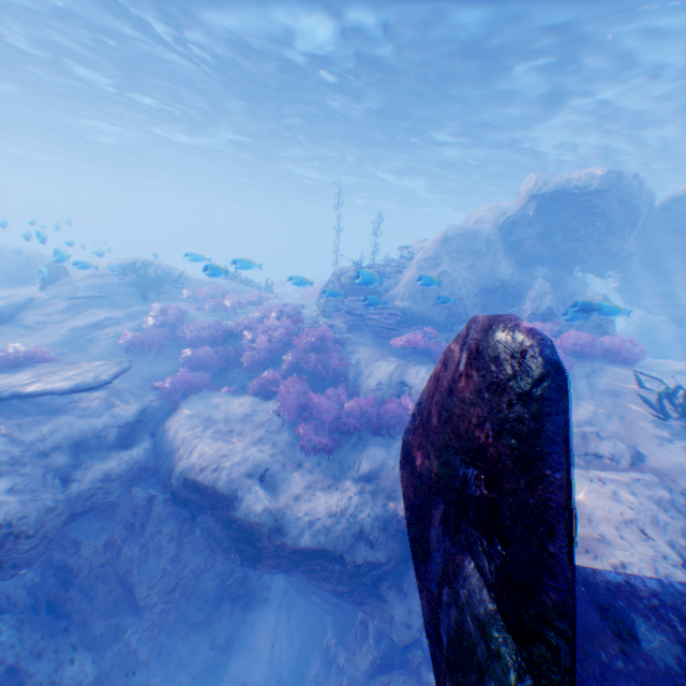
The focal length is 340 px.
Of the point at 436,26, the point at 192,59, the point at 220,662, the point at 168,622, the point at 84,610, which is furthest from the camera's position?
the point at 192,59

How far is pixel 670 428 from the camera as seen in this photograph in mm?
7285

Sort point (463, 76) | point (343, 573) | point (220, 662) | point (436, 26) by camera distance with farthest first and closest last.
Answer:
point (463, 76) > point (436, 26) > point (220, 662) > point (343, 573)

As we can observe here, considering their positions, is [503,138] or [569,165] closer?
[503,138]

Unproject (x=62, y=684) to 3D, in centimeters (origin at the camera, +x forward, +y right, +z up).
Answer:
(658, -538, -655)

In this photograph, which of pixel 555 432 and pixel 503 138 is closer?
pixel 555 432

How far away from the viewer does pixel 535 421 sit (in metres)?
1.62

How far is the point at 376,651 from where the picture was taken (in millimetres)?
7391

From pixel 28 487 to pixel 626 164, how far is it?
108ft

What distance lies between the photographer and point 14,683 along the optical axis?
6438 mm

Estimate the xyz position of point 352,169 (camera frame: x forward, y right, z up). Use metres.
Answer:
(30.92, 0.82, 15.61)

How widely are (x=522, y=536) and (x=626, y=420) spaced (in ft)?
26.9

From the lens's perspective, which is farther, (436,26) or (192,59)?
(192,59)

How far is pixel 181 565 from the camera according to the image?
321 inches

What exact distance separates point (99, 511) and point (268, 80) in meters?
19.7

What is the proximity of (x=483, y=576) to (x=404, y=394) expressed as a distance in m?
8.15

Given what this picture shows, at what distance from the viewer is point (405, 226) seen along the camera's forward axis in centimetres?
6153

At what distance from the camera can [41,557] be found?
6.96 metres

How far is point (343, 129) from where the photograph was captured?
22.2 metres

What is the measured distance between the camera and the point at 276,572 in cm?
704

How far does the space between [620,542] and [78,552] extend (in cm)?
941

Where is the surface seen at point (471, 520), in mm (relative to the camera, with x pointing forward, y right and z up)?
(1938, 724, -1003)

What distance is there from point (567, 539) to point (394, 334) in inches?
442
